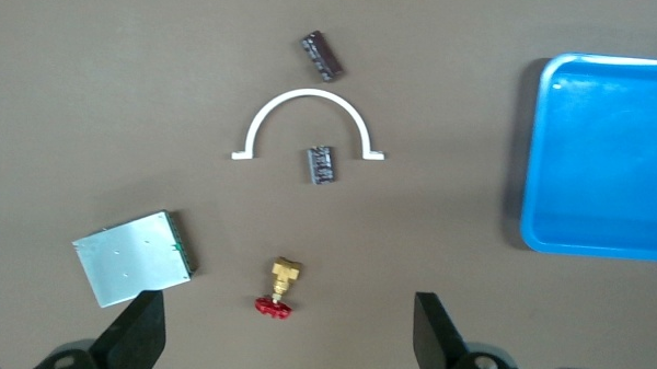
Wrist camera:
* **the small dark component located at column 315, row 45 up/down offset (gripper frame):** 7 inches up.
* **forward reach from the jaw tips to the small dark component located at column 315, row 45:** 15 inches.
